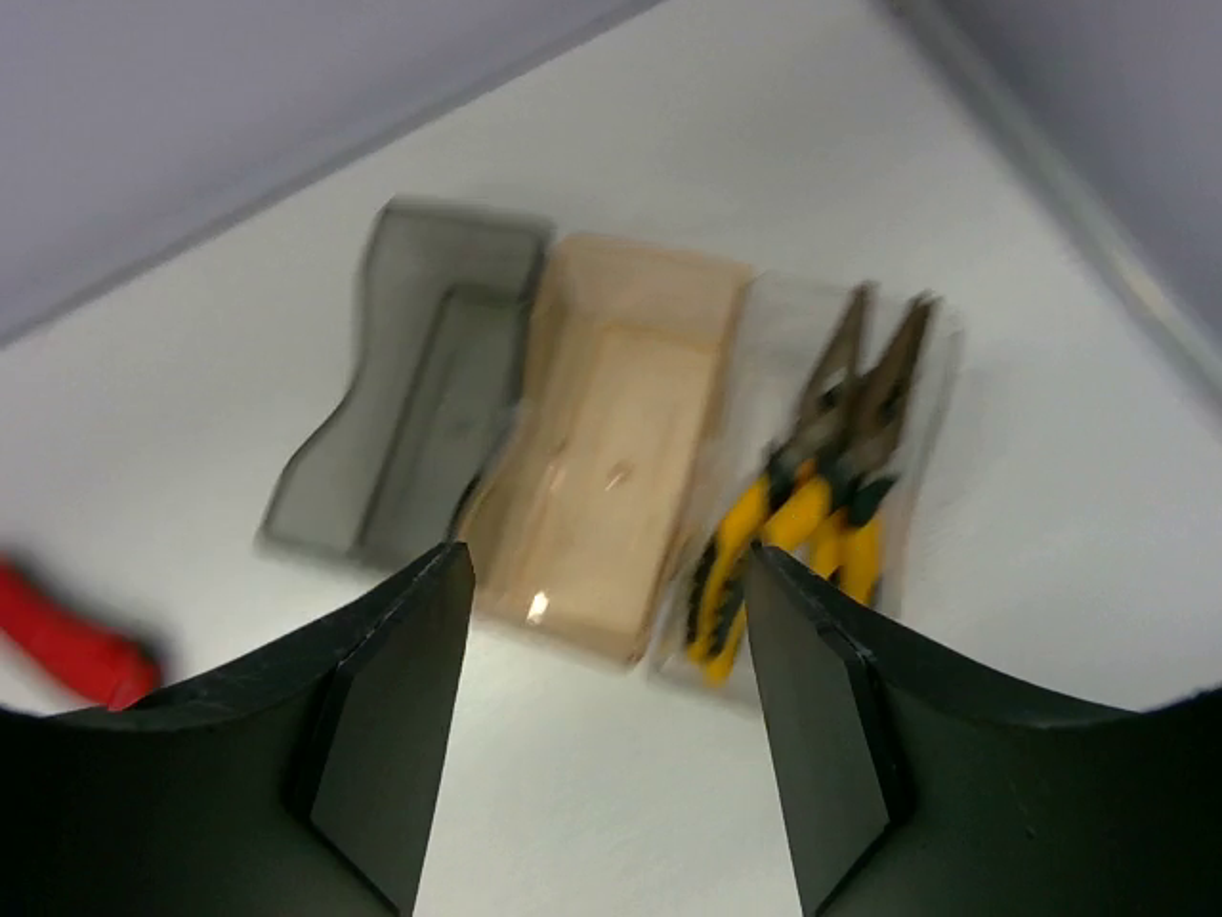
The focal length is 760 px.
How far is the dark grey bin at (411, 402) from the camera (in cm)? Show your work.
Real size ≈ 17.1 cm
Edges: (352, 562), (484, 212)
Apparent size = √((484 − 352)² + (562 − 212)²) = 374 px
Distance = focal length × real size / apparent size = 760 × 17.1 / 374 = 34.7 cm
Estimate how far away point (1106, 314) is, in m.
0.33
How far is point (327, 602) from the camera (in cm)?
35.3
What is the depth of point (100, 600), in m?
0.37
